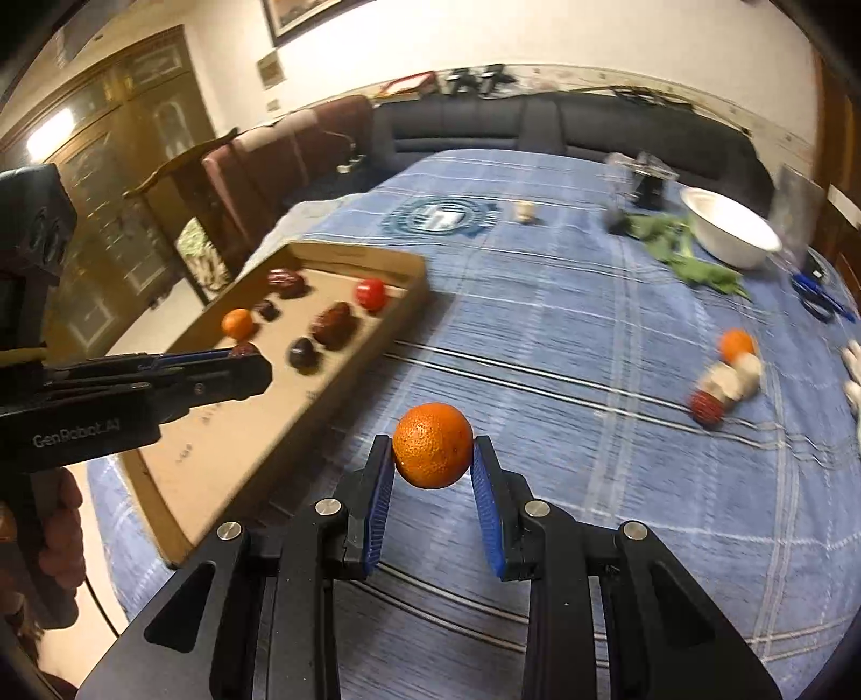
Q: Not the length, the width: how wide is the orange at (432,446)?
A: 2.9 centimeters
Q: What's the length of the vector from the blue checked tablecloth at (592,350) to the tray at (178,506)?
A: 33.5 centimeters
Q: The tray at (178,506) or the orange at (432,446), farther from camera?
A: The tray
Q: How far is the blue checked tablecloth at (592,350) from where the picture was taken?
A: 22.1 centimeters
